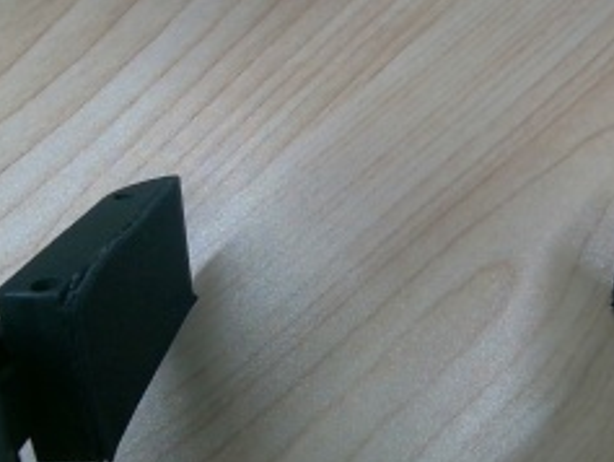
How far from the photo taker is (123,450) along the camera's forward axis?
97mm

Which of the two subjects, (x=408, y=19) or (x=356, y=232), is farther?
(x=408, y=19)

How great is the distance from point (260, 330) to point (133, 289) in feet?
0.108

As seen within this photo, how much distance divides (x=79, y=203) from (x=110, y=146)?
1.4 centimetres

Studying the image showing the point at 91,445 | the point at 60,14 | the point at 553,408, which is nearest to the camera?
the point at 91,445

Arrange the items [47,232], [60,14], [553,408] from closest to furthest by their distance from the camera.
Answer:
1. [553,408]
2. [47,232]
3. [60,14]

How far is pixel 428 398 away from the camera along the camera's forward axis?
0.312ft

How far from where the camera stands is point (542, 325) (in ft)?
0.322

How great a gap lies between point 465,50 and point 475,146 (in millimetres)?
26

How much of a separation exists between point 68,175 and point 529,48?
0.104 metres

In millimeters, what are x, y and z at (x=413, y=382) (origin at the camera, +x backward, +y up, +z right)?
(-96, -26, 18)

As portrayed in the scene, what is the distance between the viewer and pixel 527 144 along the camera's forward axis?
11.3 centimetres

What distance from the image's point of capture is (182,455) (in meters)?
0.096

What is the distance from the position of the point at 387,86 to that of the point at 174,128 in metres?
0.046

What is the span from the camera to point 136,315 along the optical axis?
0.248 ft

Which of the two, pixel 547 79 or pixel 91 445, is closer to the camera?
pixel 91 445

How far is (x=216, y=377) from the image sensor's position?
3.94 inches

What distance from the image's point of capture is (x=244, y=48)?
0.129 metres

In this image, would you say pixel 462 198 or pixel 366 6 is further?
pixel 366 6

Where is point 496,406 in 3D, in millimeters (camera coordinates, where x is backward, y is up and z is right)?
(-94, -30, 32)

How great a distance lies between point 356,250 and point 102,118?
62 mm

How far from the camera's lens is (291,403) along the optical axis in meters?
0.097

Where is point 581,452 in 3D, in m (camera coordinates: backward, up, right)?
(-0.089, -0.036, 0.045)
